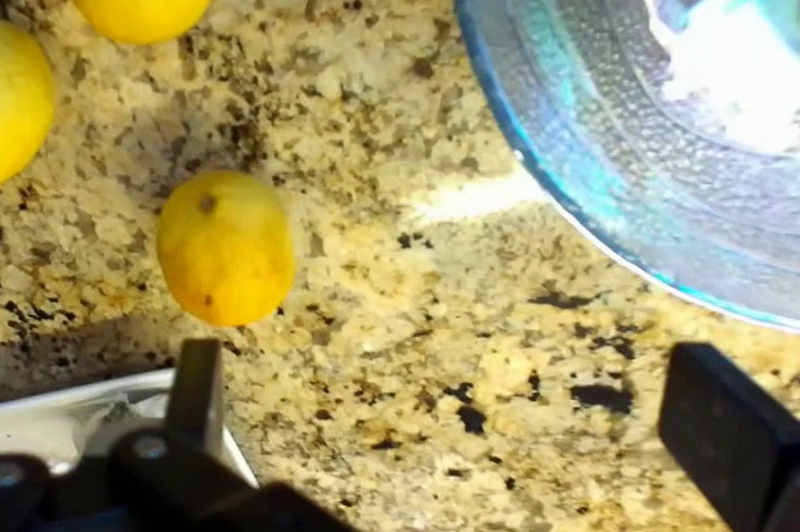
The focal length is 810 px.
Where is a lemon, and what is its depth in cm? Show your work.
Position in the image: (226, 246)
Edges: (207, 170), (244, 325)
Apparent size = √((244 − 207)² + (325 − 170)²) = 159 px
True size ≈ 6.5 cm
Depth = focal length × true size / apparent size = 810 × 6.5 / 159 = 33.1 cm
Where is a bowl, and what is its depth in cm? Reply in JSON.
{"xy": [578, 124], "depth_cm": 24.1}
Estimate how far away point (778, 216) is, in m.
0.268
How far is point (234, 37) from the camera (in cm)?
32.0
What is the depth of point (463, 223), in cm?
35.7
